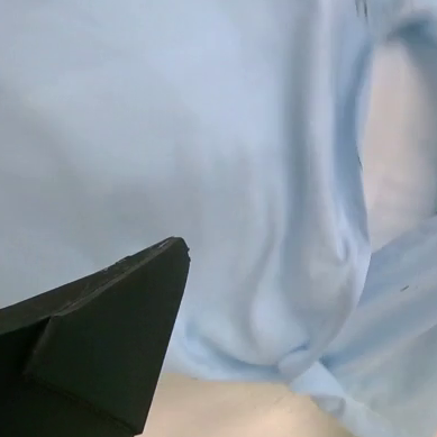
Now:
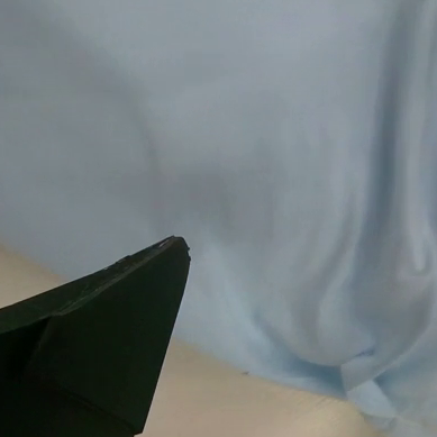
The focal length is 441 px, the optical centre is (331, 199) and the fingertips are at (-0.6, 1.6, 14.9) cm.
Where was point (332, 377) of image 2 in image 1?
[272, 375]
